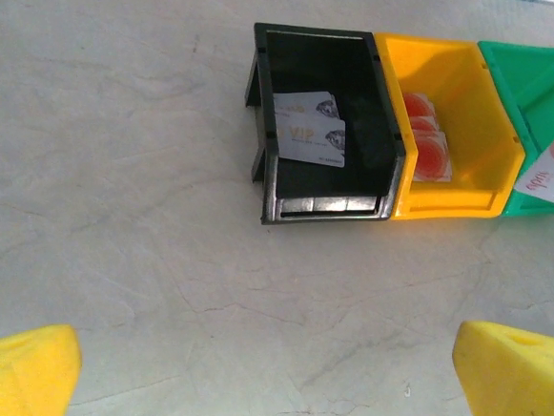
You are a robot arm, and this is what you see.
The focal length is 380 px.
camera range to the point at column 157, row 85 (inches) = 15
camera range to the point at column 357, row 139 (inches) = 15
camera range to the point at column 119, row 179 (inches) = 13
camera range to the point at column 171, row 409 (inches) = 11
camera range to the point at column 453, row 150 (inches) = 17
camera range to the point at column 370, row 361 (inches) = 13
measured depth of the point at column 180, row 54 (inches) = 16
